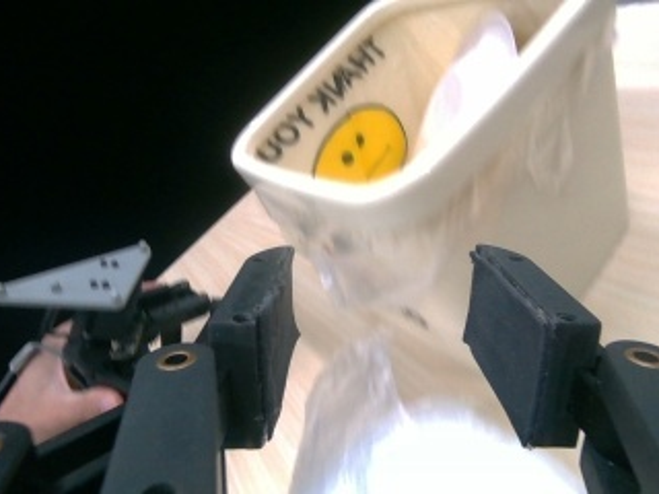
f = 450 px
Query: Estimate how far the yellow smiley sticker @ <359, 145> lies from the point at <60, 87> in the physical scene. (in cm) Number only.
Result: 103.9
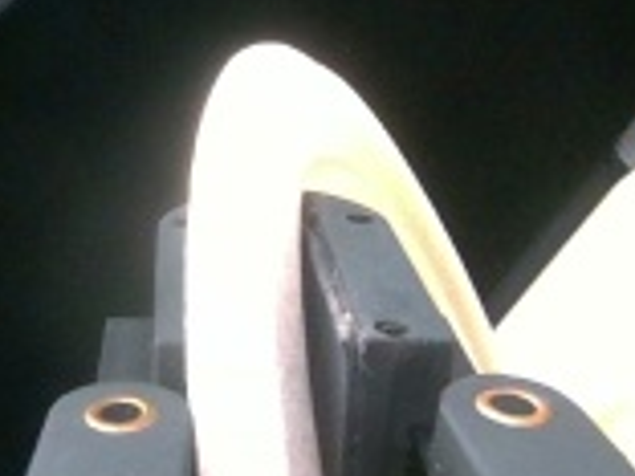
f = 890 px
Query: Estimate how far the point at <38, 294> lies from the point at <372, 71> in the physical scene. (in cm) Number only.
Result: 61.3
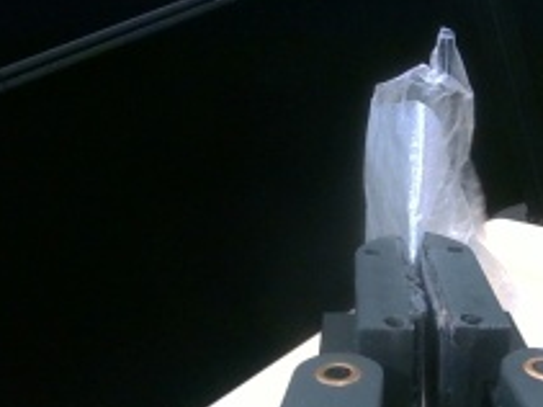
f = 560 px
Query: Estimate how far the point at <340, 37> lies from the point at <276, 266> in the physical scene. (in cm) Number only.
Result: 60.4
